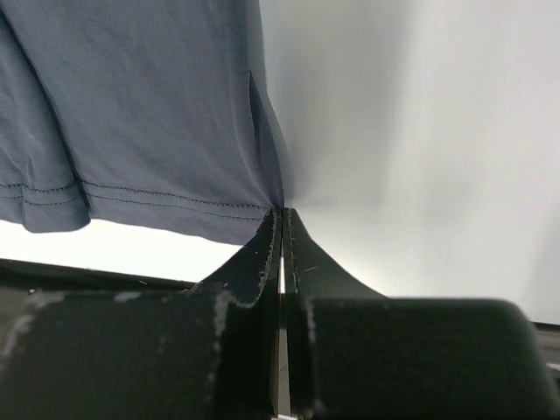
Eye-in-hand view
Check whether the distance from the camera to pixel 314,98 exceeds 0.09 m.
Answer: Yes
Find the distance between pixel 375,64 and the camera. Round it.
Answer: Along the camera's viewing axis, pixel 375,64 is 0.12 m out.
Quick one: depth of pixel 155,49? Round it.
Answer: In camera coordinates, pixel 155,49 has a depth of 0.13 m.
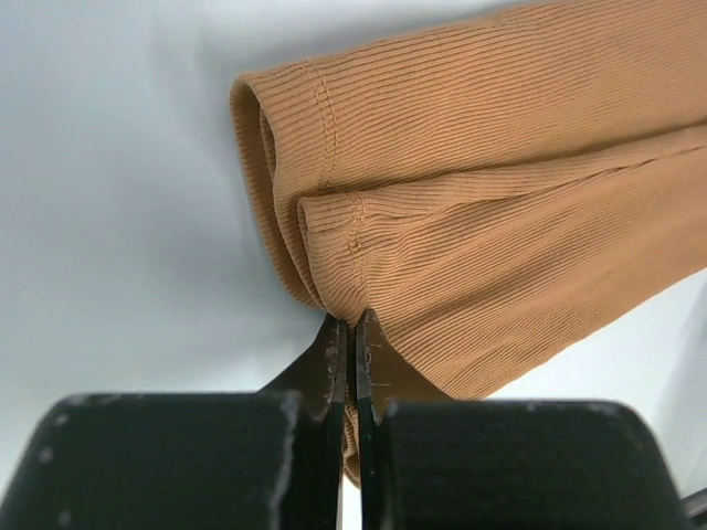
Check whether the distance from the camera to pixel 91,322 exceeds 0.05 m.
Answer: Yes
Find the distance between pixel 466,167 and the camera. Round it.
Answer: Along the camera's viewing axis, pixel 466,167 is 0.15 m out.
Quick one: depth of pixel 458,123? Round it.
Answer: In camera coordinates, pixel 458,123 has a depth of 0.14 m.
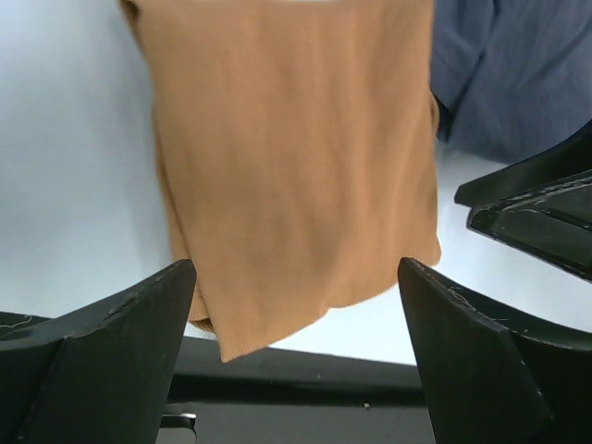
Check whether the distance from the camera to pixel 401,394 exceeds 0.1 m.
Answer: Yes
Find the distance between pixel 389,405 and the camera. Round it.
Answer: Along the camera's viewing axis, pixel 389,405 is 0.28 m out.
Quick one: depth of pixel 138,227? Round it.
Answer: In camera coordinates, pixel 138,227 has a depth of 0.18 m.
